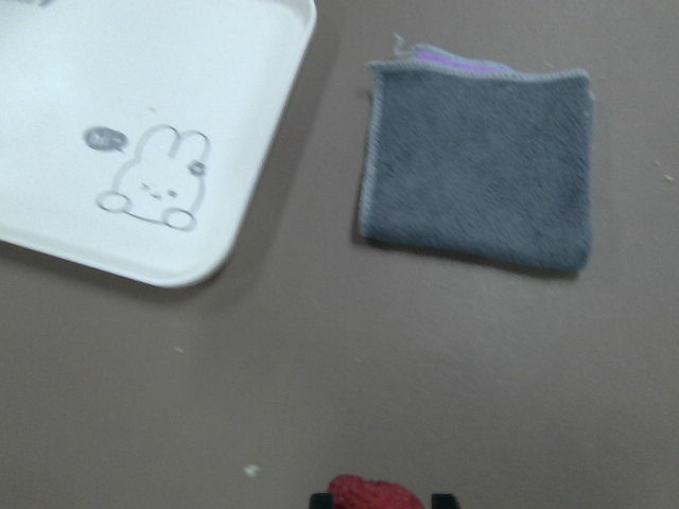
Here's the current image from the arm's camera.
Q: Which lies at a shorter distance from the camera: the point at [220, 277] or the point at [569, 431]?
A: The point at [569, 431].
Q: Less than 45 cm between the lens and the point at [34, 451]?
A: Yes.
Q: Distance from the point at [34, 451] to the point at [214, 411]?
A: 9.0 cm.
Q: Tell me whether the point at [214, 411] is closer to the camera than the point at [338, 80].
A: Yes.
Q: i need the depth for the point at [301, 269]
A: 26.8 cm.
